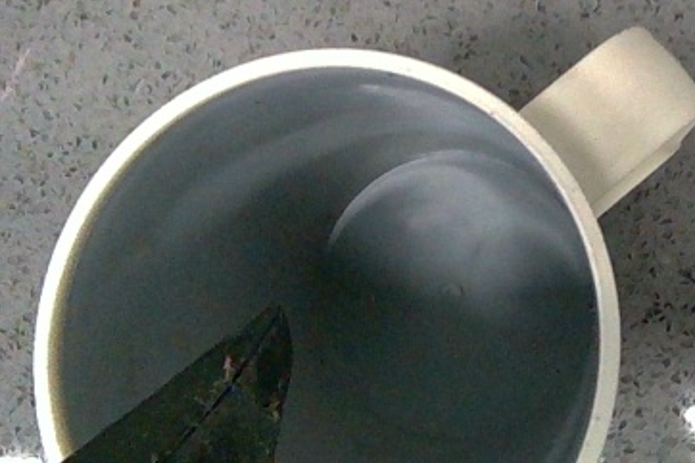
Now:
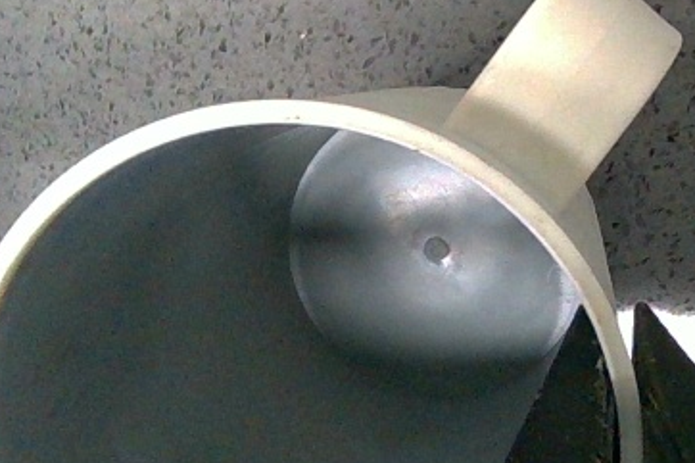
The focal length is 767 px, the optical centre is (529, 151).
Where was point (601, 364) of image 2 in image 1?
on the gripper
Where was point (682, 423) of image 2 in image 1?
on the gripper
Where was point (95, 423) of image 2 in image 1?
on the gripper
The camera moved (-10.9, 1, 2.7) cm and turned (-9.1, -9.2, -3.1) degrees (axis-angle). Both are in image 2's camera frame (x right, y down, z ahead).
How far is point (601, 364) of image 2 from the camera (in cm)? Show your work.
In image 1: it moves with the camera, so can't triangulate
Depth by eye ~ 8.4 cm
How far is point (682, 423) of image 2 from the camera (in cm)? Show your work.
In image 1: it moves with the camera, so can't triangulate
Depth by eye ~ 7.5 cm
